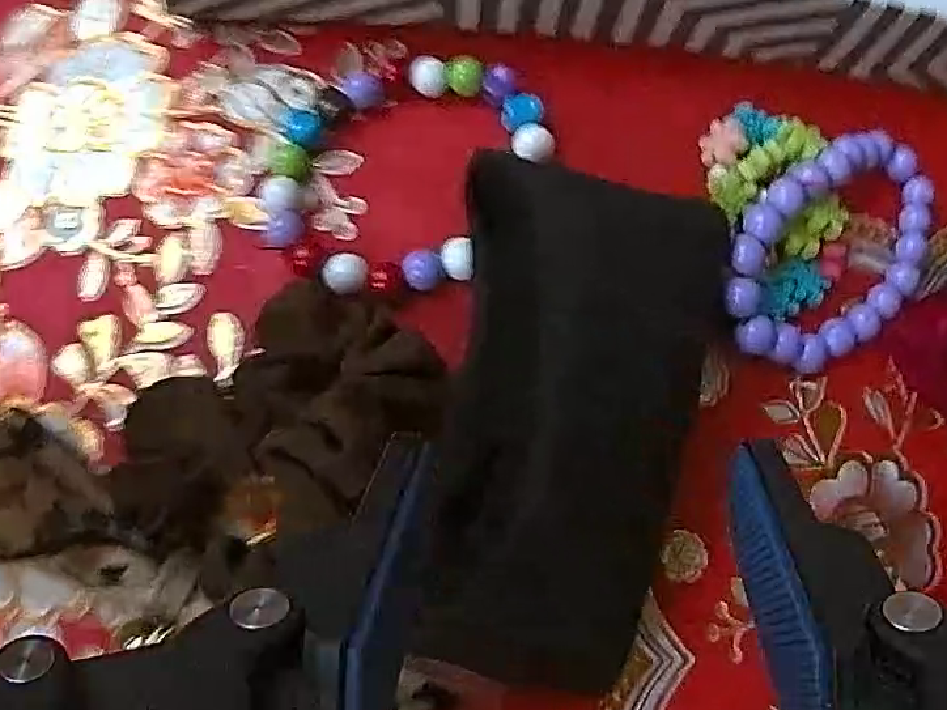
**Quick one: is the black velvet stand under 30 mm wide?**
no

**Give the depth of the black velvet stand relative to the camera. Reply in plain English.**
The distance from the camera to the black velvet stand is 158 mm.

